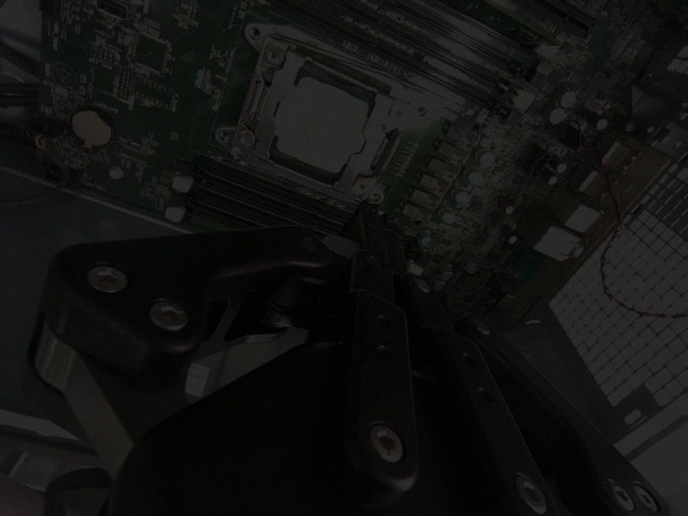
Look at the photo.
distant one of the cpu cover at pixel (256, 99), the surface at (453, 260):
surface at (453, 260)
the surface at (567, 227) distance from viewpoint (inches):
9.4
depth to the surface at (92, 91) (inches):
8.7
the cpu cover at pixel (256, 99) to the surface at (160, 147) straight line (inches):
2.5
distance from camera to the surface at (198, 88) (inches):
8.7
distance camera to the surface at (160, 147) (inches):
9.4
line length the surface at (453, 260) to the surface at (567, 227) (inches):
2.8
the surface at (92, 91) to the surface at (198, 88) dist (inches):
2.2
